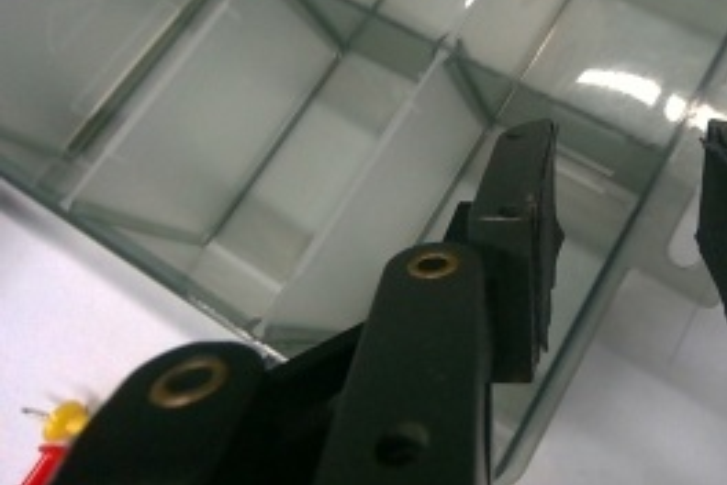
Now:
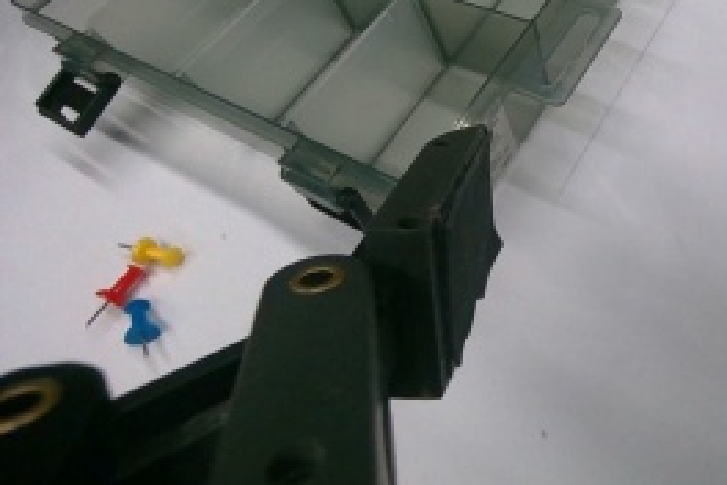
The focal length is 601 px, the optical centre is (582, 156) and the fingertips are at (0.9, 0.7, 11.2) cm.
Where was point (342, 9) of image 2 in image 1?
[326, 27]
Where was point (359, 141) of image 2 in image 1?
[390, 241]
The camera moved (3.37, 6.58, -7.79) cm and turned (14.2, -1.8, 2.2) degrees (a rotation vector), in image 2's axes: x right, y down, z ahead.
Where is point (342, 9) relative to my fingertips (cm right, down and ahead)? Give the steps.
In image 1: (326, 27)
Lens distortion: small
With the camera's turn undone = (326, 27) rotated by (-14.2, 1.8, -2.2) degrees = (351, 188)
Parallax in y = 188 − 9 = 179 px
Pixels from centre = 188 − 156 = 32 px
Depth = (focal length × move down − pixels from centre × move ahead) / parallax = (601 × 6.58 − 32 × (-7.79)) / 179 = (3954.58 − (-249.28)) / 179 = 4203.86 / 179 = 23.5 cm
Right of the camera = (x − centre x) × depth / focal length = (342 − 582) × 23.5 / 601 = -9.4 cm
Down from the camera = (y − centre y) × depth / focal length = (9 − 156) × 23.5 / 601 = -5.7 cm
Offset = (right, down, depth) − fingertips = (-9.4, -5.7, 23.5) − (0.9, 0.7, 11.2) = (-10.3, -6.4, 12.3) cm
If I closed now, would that point be between the fingertips? no
